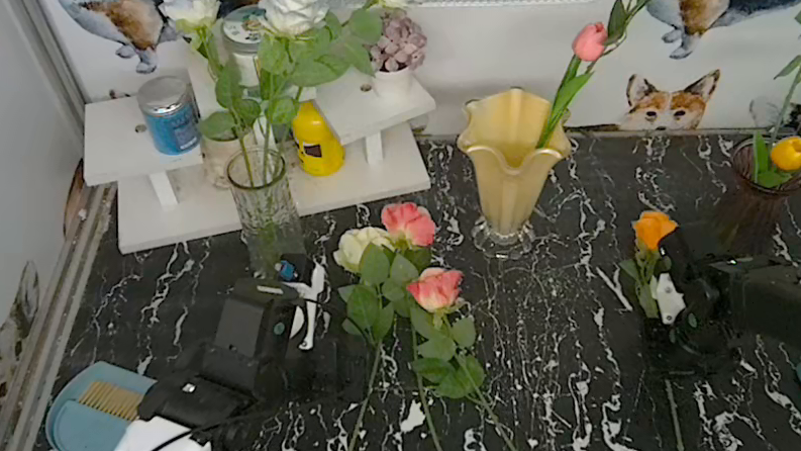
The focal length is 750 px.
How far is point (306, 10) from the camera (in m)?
0.814
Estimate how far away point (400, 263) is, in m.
1.046
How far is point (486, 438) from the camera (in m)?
0.917
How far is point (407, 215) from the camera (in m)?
1.067
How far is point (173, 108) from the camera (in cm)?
94.9
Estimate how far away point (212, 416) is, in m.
0.581
